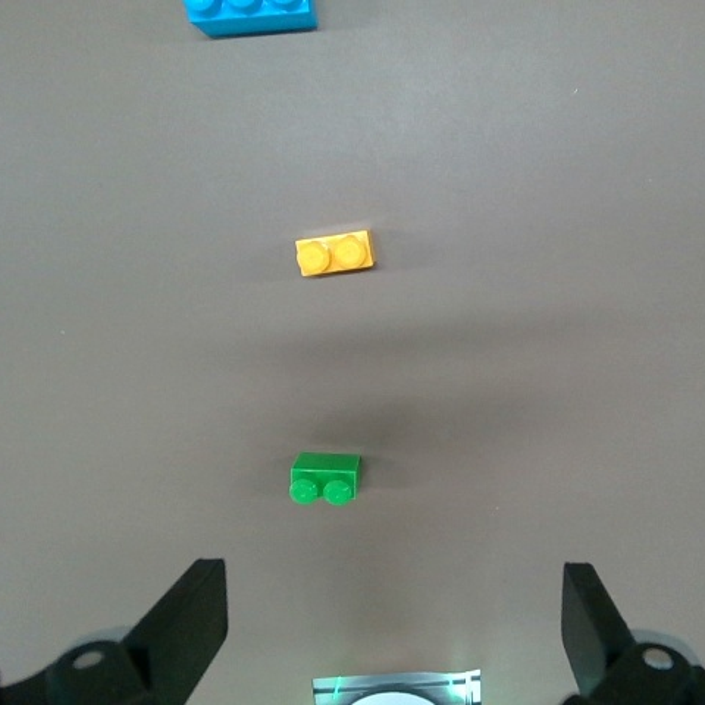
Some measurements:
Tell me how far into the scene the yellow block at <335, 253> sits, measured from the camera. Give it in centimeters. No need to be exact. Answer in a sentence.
The yellow block at <335, 253> has a depth from the camera of 48 centimeters.
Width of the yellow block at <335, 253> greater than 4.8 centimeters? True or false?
False
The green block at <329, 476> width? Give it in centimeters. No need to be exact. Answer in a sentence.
Edge to edge, the green block at <329, 476> spans 6 centimeters.
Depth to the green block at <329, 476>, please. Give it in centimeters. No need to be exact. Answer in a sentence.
The distance from the camera to the green block at <329, 476> is 54 centimeters.
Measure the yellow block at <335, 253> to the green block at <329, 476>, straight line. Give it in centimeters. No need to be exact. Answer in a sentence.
The yellow block at <335, 253> and the green block at <329, 476> are 21 centimeters apart.
